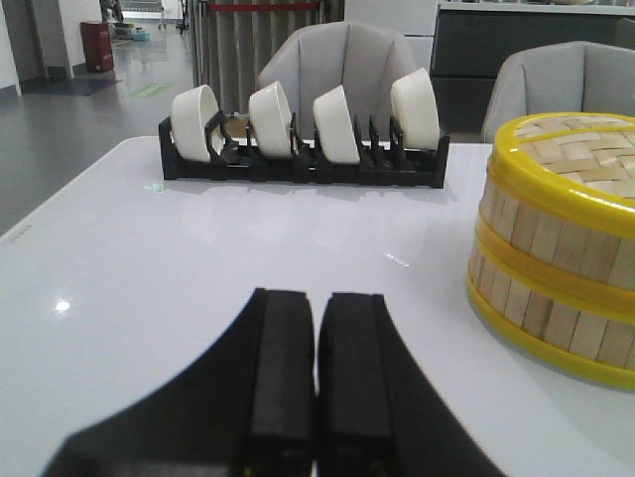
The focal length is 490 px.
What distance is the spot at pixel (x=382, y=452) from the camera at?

Seen from the camera, the spot at pixel (x=382, y=452) lies at a depth of 7 cm.

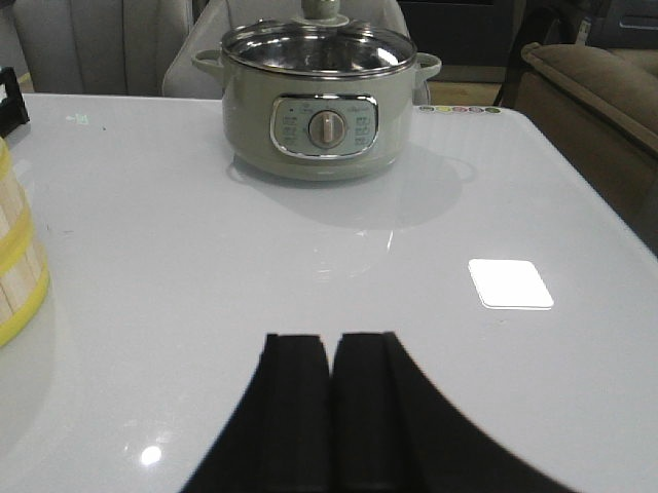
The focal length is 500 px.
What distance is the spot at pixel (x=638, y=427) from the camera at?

Seen from the camera, the spot at pixel (x=638, y=427) lies at a depth of 36 cm.

